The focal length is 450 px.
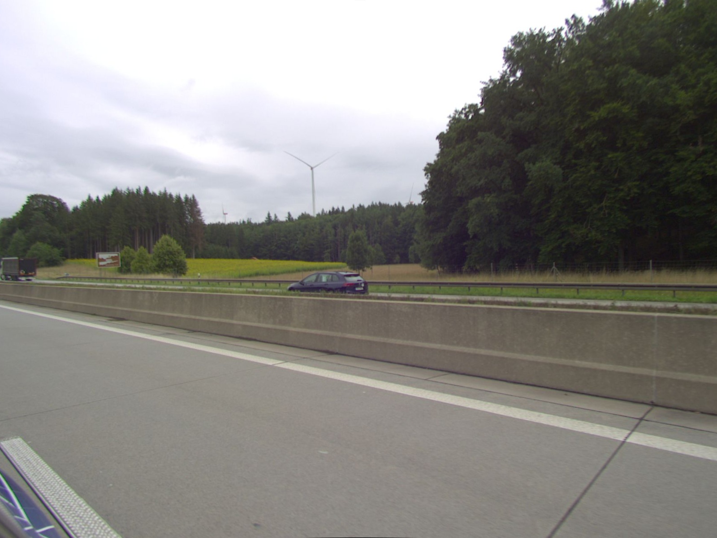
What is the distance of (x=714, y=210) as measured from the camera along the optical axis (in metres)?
37.8

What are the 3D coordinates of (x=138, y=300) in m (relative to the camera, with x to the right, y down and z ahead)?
(-7.06, 0.99, 14.42)

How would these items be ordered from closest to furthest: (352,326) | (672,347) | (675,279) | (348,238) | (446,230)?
(672,347), (352,326), (675,279), (446,230), (348,238)

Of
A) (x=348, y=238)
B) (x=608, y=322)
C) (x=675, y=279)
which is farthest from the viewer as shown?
(x=348, y=238)

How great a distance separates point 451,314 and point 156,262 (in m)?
79.2

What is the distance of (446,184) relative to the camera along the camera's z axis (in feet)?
195

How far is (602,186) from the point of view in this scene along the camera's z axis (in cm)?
3899

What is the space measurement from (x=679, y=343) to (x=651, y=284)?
22452 mm

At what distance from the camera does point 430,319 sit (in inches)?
275

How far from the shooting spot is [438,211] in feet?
221

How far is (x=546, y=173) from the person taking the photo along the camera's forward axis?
128 feet

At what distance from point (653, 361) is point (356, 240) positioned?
232 feet

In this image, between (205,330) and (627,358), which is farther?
(205,330)

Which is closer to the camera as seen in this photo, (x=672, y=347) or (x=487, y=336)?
(x=672, y=347)

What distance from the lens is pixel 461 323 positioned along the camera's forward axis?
21.7ft

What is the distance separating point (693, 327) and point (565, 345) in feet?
4.43

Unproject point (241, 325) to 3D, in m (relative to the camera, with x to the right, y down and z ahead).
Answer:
(-2.70, 1.26, 10.35)

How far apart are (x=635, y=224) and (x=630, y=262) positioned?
799 cm

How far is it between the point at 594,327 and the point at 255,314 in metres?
6.97

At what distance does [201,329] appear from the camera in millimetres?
11454

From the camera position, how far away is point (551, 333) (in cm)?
573

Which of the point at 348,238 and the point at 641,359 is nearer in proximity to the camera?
the point at 641,359

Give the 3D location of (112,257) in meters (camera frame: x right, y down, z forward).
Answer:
(-42.02, -1.93, 76.81)
